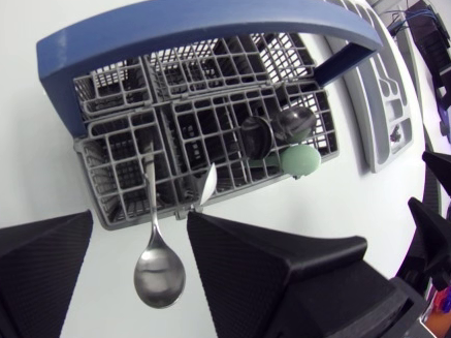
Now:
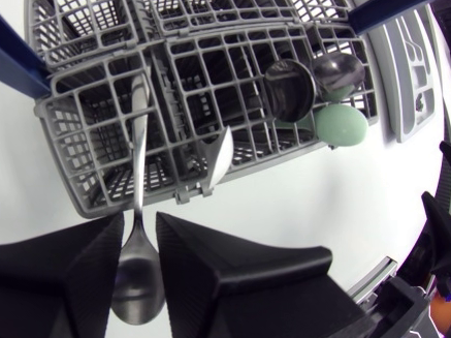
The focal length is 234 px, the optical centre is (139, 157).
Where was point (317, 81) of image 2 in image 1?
[281, 128]
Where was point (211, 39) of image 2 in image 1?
[203, 101]
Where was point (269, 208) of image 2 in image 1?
hidden
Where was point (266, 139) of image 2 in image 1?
[242, 173]
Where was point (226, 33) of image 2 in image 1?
[214, 96]
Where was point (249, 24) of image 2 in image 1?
[231, 89]
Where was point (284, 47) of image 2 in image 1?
[258, 103]
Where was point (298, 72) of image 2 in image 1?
[260, 125]
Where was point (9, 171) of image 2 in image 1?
[24, 197]
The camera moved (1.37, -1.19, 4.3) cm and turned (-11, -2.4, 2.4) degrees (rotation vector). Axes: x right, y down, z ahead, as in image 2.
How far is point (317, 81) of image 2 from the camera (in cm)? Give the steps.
Same point in image 1: (281, 128)
Lens distortion: too large to triangulate
Estimated depth ≈ 9.6 cm
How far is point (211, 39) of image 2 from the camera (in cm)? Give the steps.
Same point in image 1: (203, 101)
Lens distortion: too large to triangulate
Estimated depth ≈ 10.5 cm
